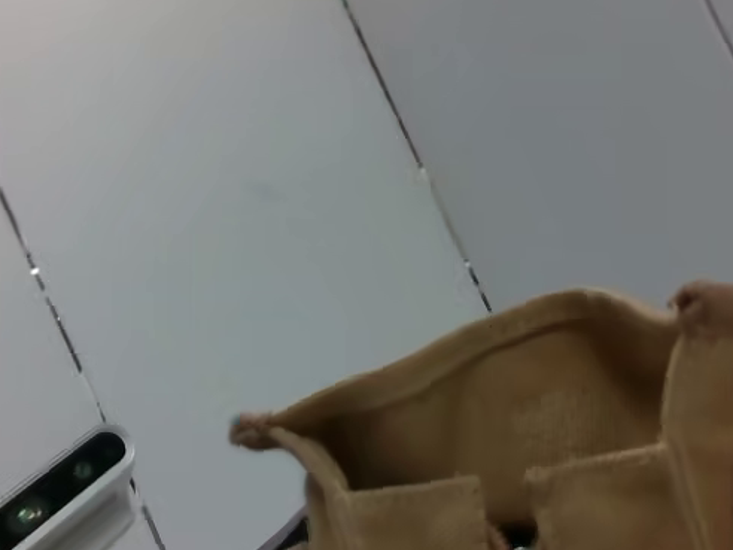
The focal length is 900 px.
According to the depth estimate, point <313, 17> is 99.6 cm from the camera.
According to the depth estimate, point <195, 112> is 92.6 cm from the camera.
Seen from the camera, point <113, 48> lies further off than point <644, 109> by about 17.4 cm.
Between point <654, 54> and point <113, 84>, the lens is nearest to point <654, 54>.
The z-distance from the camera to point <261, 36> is 96.9 cm.
